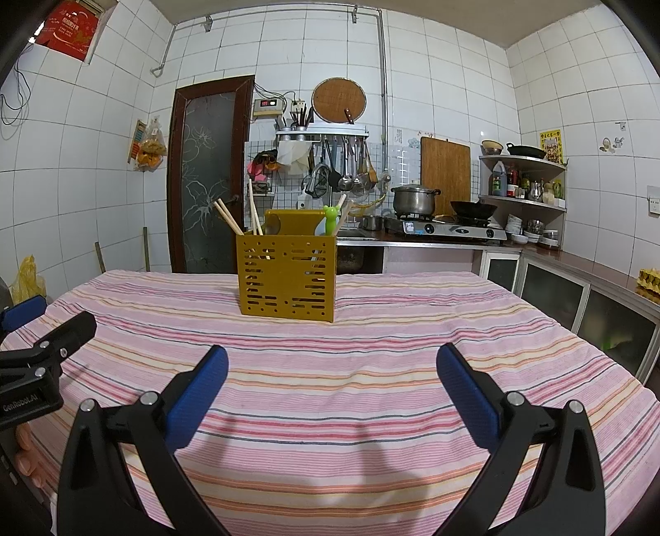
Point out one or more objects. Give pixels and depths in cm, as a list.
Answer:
- dark door (208, 178): 156.0 cm
- green frog-topped utensil (330, 220): 35.5 cm
- steel pot (415, 197): 128.6 cm
- wooden cutting board (444, 173): 162.9 cm
- black wok (472, 208): 133.2 cm

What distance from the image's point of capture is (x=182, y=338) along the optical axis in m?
0.302

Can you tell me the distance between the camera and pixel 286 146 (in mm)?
1392

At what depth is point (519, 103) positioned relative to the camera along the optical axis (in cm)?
147.4

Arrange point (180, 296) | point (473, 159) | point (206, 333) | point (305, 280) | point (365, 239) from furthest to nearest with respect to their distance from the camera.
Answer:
1. point (473, 159)
2. point (365, 239)
3. point (180, 296)
4. point (305, 280)
5. point (206, 333)

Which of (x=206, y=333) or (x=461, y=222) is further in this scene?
(x=461, y=222)

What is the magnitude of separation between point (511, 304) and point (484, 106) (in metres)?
2.074

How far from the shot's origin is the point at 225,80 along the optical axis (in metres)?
1.342

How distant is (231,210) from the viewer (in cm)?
162.8

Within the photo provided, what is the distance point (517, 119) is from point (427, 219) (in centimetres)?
164.7

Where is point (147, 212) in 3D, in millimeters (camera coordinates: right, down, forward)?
(-1421, -449, 1552)

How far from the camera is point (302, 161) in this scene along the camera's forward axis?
1.452 meters

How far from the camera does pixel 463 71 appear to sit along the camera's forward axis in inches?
56.12

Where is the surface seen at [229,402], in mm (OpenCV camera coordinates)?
(-96, 123, 203)

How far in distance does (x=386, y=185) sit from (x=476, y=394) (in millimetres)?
1686

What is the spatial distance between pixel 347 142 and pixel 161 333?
1.556 metres

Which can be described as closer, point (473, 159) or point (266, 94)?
point (266, 94)

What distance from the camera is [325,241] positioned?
0.359 metres
